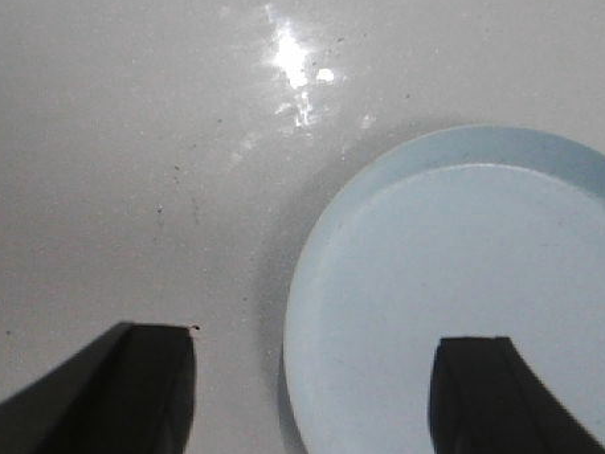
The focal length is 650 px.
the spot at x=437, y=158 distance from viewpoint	0.289 metres.
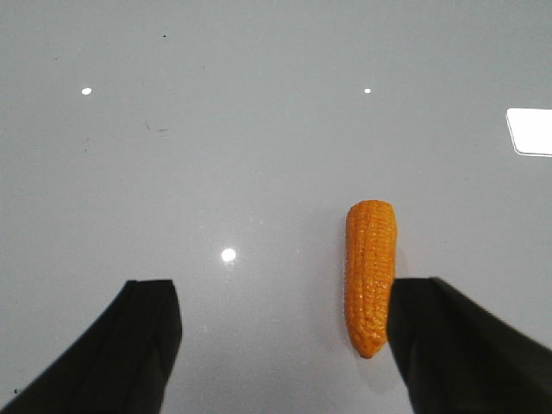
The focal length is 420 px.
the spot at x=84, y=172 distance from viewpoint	0.480 metres.
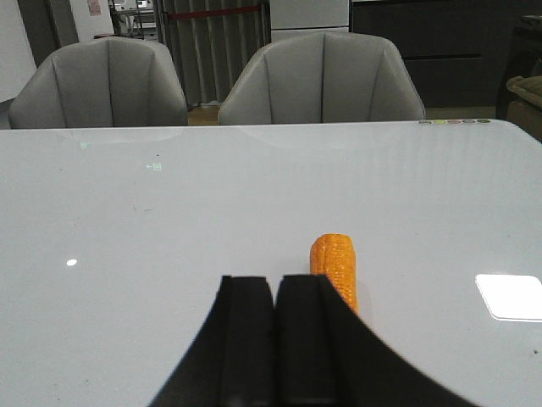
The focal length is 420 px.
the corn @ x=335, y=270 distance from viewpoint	0.358 metres.
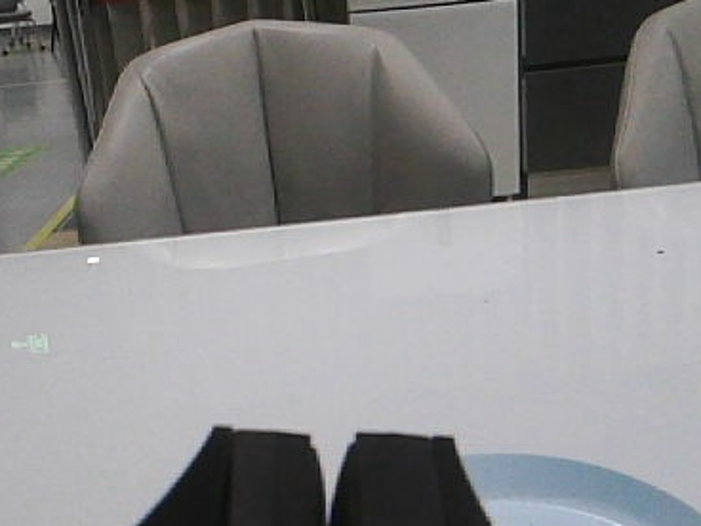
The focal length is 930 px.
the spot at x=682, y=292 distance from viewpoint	0.671 metres.
